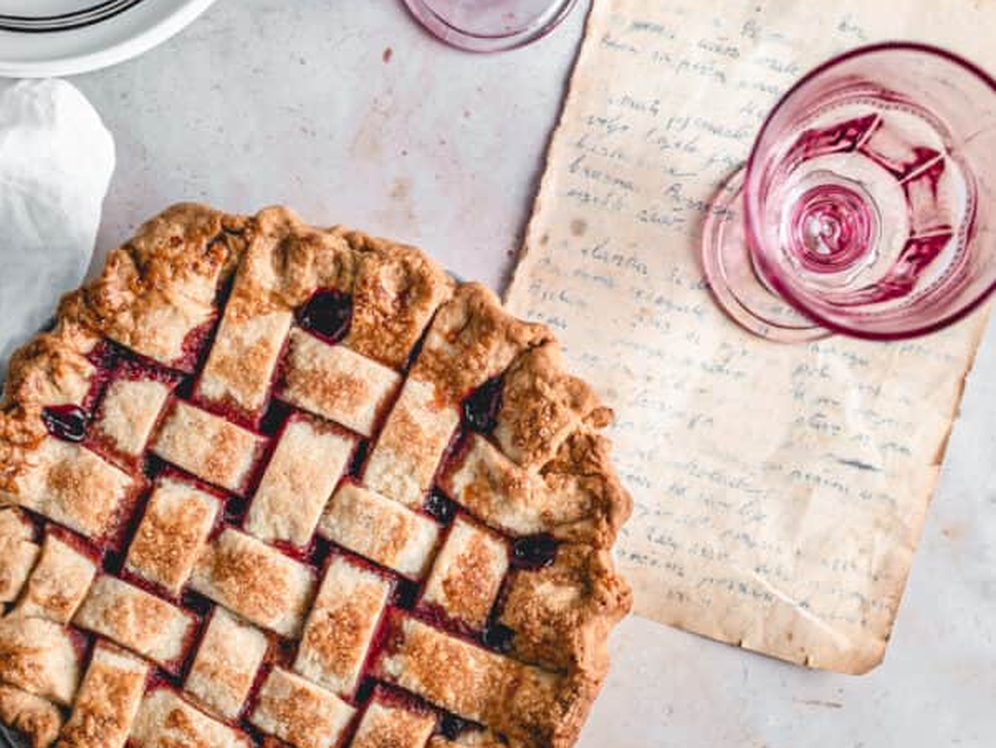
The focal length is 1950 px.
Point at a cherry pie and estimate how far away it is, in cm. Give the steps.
Location: (285, 551)
Edges: (10, 369), (569, 745)
Size in pixels = sqrt((569 - 10)**2 + (745 - 369)**2) = 674 px
Actual size ~ 23.8 cm
Depth = focal length * actual size / size in pixels = 1950 * 23.8 / 674 = 68.9 cm
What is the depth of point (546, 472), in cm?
69.6
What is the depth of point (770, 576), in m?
0.778
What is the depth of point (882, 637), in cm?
78.1
